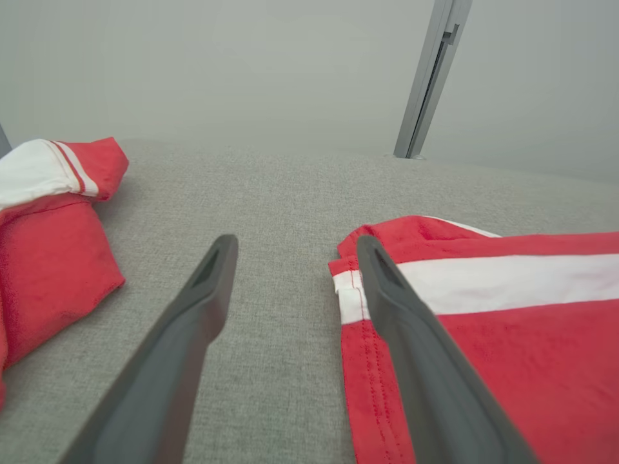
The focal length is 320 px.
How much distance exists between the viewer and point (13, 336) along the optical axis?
15.5 centimetres

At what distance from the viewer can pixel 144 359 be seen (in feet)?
0.210

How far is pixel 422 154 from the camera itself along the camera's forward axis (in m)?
0.715

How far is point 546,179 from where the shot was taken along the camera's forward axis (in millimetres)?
379

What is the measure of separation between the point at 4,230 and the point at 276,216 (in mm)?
177

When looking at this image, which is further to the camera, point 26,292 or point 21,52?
point 21,52

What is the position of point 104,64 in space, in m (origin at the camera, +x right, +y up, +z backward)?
(-0.417, 0.340, -0.617)

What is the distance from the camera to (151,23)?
0.569 m

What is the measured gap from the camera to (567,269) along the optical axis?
192 millimetres

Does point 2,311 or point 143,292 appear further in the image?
point 143,292

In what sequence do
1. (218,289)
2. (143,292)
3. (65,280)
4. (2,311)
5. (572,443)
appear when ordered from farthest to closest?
(143,292), (65,280), (2,311), (572,443), (218,289)

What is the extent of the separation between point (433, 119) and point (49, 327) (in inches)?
27.89

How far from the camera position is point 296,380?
0.546 feet

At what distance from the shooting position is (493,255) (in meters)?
0.195

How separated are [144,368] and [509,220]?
319 millimetres

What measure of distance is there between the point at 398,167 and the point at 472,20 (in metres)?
0.402

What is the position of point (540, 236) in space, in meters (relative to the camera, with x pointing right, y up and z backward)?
(0.154, -0.003, -0.210)

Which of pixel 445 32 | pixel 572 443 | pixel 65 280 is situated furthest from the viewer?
pixel 445 32

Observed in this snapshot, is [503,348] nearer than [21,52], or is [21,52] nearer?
[503,348]

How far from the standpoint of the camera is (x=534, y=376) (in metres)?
0.153

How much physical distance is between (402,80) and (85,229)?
0.602 metres

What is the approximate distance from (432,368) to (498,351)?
12.7cm

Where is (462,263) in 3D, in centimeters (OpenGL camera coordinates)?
(9.2, -1.9, -19.0)
